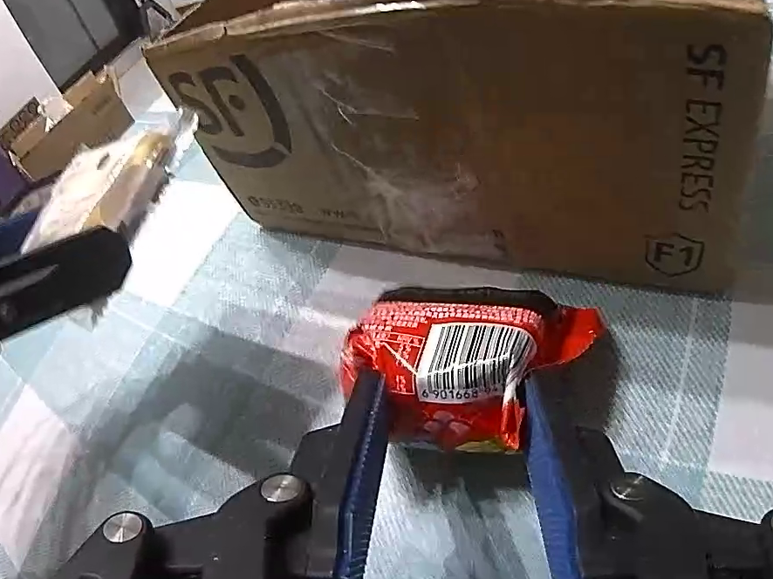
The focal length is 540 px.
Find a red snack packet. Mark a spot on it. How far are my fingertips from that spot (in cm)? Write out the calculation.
Where the fingertips would meet: pixel (458, 404), depth ≈ 12.9 cm
Red snack packet: pixel (454, 356), depth ≈ 12.1 cm
Forward = object depth − fingertip depth = 12.1 − 12.9 = -0.8 cm
Right of the fingertips ≈ -0.1 cm
Down from the fingertips ≈ -1.4 cm
Straight-line distance = √(forward² + right² + down²) = √((-0.8)² + (-0.1)² + (-1.4)²) = 1.6 cm
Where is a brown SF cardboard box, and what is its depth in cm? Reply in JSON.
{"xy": [556, 127], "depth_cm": 12.1}
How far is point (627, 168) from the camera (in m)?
0.123
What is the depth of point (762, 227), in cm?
16.3
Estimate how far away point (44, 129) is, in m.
0.955
